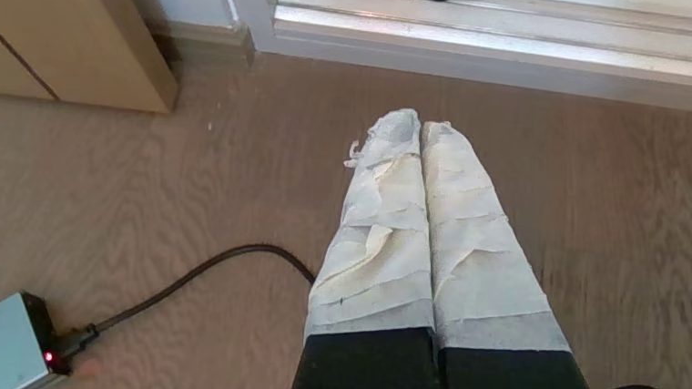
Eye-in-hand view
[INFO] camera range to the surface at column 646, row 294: 0.719 m
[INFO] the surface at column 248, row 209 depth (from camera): 0.771 m
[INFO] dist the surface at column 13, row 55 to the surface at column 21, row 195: 0.192 m
